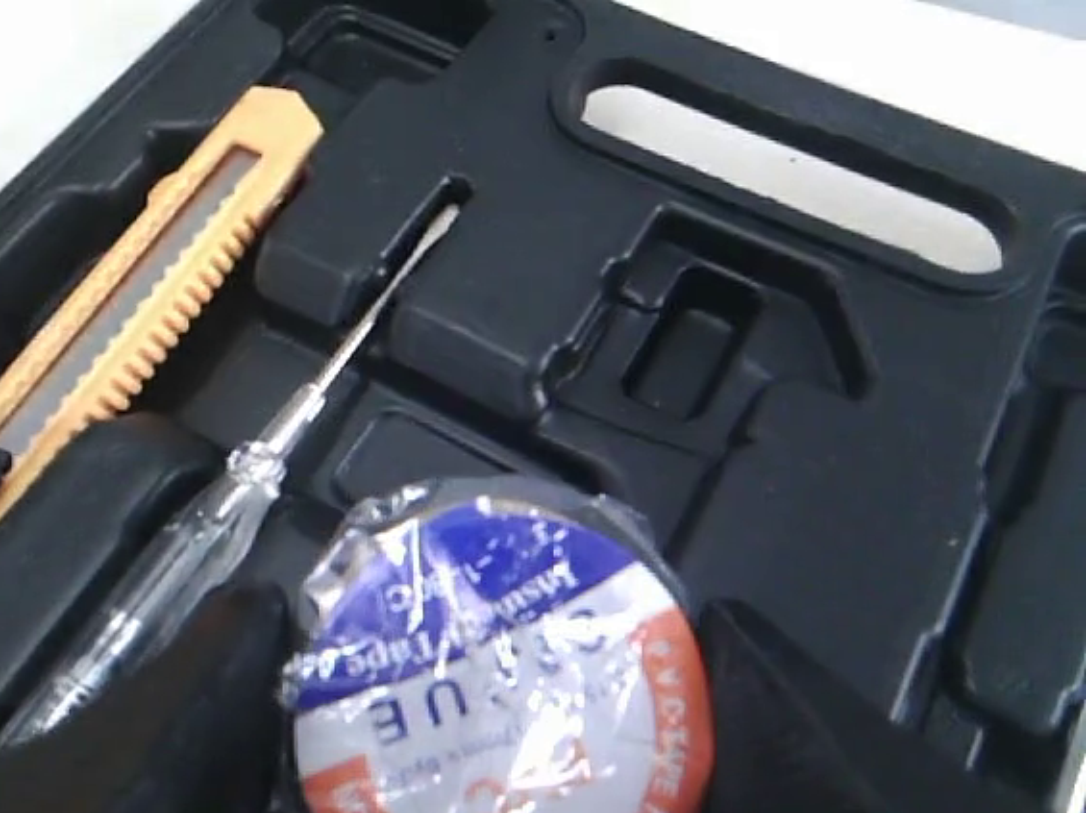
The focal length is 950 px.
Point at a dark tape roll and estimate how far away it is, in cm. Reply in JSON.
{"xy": [481, 694], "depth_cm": 10.6}
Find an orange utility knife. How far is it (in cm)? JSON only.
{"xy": [127, 327], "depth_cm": 18.7}
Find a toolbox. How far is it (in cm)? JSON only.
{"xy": [779, 443], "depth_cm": 17.0}
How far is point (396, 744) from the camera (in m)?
0.105
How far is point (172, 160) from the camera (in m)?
0.209
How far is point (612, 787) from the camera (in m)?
0.105
